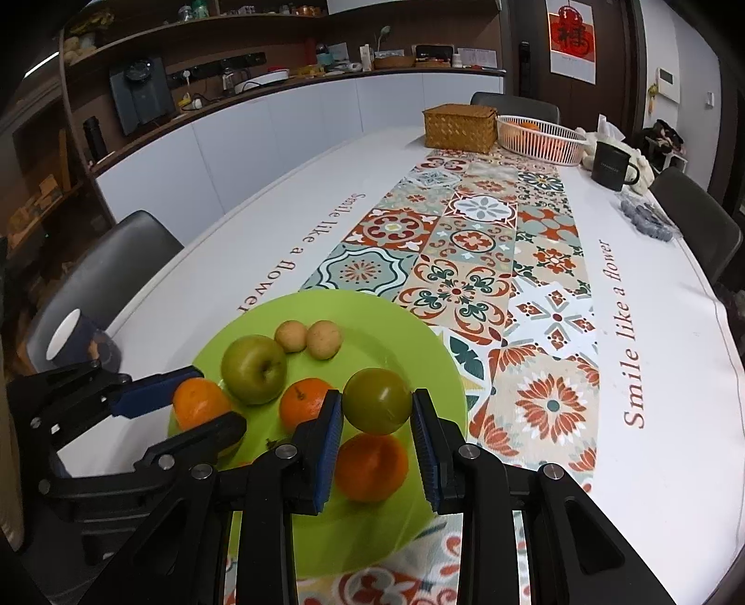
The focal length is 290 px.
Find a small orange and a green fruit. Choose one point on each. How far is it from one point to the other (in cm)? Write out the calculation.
Small orange: at (198, 399), depth: about 11.3 cm
Green fruit: at (376, 399), depth: about 10.7 cm
Offset in the image plane: about 8.5 cm
Depth offset = 11.3 - 10.7 = 0.6 cm
Distance = sqrt(offset in the image plane^2 + depth offset^2) = sqrt(8.5^2 + 0.6^2) = 8.5 cm
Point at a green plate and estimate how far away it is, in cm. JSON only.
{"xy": [350, 536], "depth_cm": 12.3}
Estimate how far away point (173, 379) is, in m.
0.122
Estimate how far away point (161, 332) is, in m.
0.276
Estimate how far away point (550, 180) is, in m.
0.438
